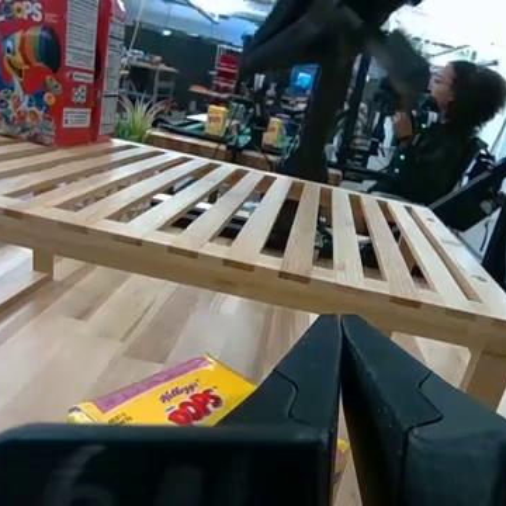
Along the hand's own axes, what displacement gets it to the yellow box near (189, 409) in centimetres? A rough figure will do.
Should be 6cm left, 7cm down and 6cm forward.
